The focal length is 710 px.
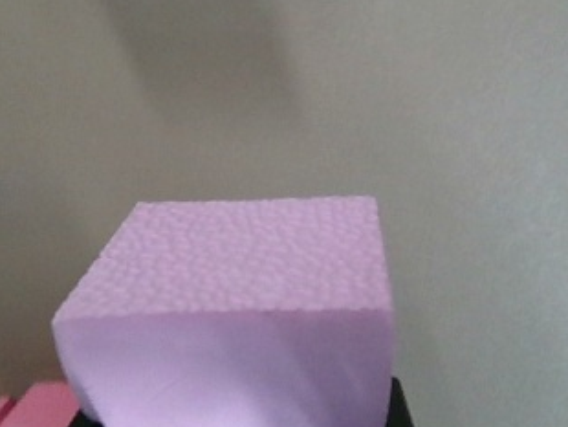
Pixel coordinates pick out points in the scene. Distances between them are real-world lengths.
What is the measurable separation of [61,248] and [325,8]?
0.179 metres

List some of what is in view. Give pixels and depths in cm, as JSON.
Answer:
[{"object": "pink block", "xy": [235, 398], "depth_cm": 12.9}]

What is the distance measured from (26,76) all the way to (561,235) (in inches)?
10.13

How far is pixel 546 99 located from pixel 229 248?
0.201m

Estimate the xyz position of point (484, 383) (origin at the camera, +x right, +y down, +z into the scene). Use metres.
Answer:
(0.098, 0.083, 0.351)

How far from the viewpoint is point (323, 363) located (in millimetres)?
125

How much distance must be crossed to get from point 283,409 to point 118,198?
0.775 feet

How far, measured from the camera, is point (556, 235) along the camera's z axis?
12.55 inches

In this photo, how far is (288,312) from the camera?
121 mm

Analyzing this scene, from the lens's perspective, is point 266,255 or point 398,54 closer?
point 266,255

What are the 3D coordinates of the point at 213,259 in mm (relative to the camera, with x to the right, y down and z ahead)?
(-14, 9, 145)

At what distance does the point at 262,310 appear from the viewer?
12.2 cm

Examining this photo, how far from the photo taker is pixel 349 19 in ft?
0.981

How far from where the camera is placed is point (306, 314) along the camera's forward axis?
0.398 ft

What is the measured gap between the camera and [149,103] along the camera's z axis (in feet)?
1.071

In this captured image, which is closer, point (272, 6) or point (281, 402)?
point (281, 402)

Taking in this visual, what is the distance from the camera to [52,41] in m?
0.323

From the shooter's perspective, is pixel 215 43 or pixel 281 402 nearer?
pixel 281 402
